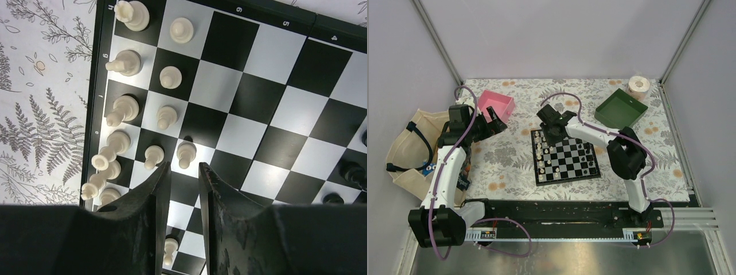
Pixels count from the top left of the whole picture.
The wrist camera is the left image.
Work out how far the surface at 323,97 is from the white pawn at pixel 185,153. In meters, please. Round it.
About 0.11 meters.
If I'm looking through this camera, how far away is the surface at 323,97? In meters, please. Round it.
Roughly 0.16 meters from the viewpoint.
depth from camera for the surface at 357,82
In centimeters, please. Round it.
Maybe 15 centimeters.
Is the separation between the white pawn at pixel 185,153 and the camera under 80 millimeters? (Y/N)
N
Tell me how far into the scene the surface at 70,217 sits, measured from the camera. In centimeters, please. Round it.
Close to 3 centimeters.
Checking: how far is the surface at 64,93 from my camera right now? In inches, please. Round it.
Estimated at 8 inches.
